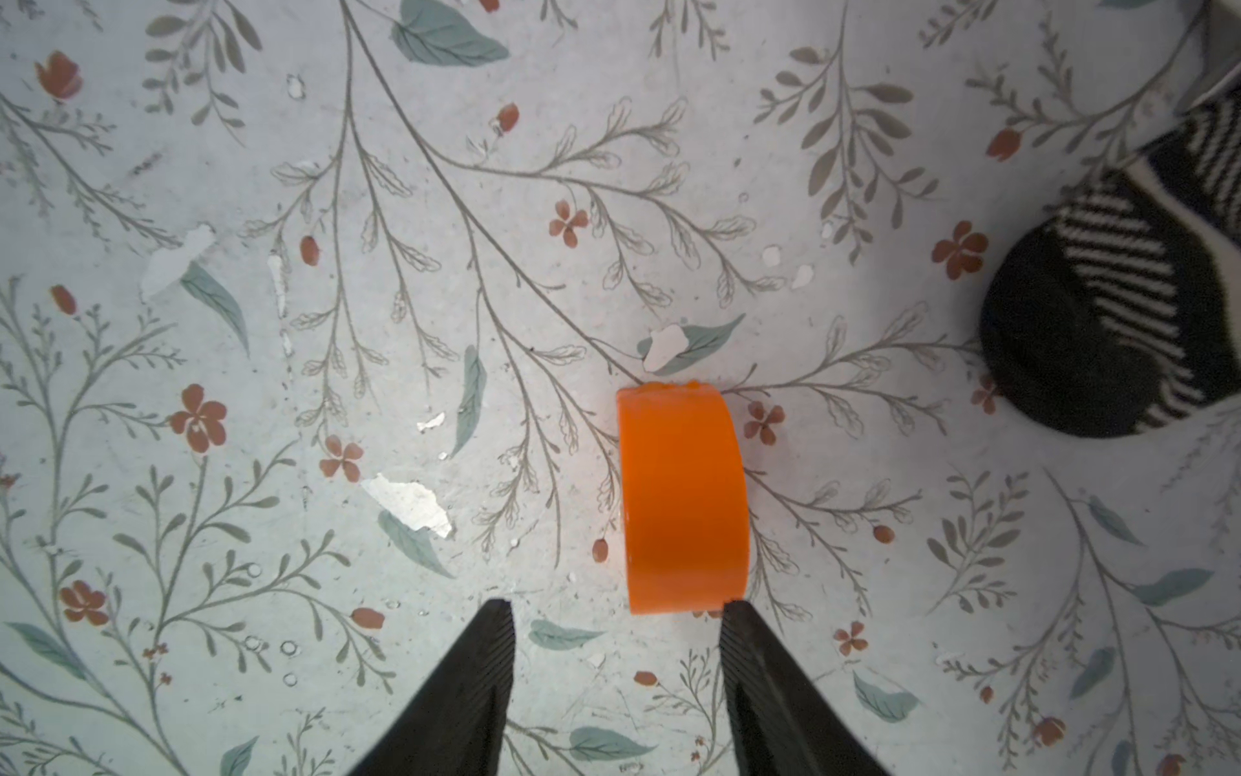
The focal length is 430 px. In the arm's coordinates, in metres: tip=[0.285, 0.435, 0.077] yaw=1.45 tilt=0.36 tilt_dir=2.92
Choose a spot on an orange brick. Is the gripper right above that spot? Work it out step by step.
Orange brick: at (682, 500)
Going straight down, the gripper lands at: (612, 517)
Offset right in the image ≈ 0.018 m
Offset up in the image ≈ 0.019 m
Image right, in the arm's axes = (cos(yaw), sin(yaw)) = (cos(1.45), sin(1.45)) = (0.121, 0.993)
Image up, in the arm's axes = (-sin(yaw), cos(yaw)) = (-0.993, 0.121)
Move = offset right * image right + offset up * image up = 0.018 * (0.121, 0.993) + 0.019 * (-0.993, 0.121) = (-0.017, 0.020) m
New position = tip + move = (0.285, 0.435) + (-0.017, 0.020) = (0.268, 0.455) m
Distance to move = sqrt((-0.017)^2 + 0.020^2) = 0.026 m
Lined up (within 0.02 m)? 0.026 >= 0.02, so no
